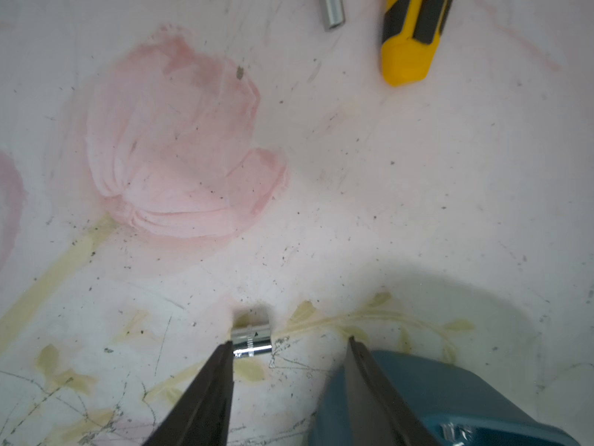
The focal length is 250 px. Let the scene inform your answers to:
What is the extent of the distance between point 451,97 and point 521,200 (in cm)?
9.4

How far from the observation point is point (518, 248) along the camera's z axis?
201mm

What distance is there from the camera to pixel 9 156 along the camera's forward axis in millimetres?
129

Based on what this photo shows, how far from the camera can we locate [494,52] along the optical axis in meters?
0.17

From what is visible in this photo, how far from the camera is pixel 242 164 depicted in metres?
0.15

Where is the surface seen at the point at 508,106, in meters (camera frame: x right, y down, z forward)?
(0.147, -0.076, 0.176)

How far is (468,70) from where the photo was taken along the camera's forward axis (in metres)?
0.17

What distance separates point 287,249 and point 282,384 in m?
0.10

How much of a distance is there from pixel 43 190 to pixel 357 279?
0.644 feet

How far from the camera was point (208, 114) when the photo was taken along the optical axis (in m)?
0.14

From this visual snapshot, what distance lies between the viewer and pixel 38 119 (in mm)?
128

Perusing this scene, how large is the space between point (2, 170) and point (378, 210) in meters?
0.22

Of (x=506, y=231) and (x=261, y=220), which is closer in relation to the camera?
(x=261, y=220)

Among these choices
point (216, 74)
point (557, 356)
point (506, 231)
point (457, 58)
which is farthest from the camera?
point (557, 356)

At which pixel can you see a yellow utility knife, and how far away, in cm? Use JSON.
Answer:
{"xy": [413, 38], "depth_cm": 13.7}

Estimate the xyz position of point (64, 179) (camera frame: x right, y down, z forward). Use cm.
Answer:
(-13.0, -2.3, 13.5)

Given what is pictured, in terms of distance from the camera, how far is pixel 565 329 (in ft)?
0.74
